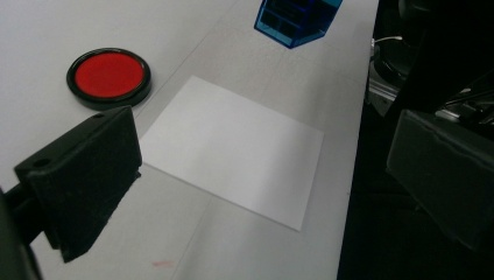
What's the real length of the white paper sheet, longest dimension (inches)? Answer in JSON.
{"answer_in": 5.8}
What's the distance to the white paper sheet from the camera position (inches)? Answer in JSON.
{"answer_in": 8.9}
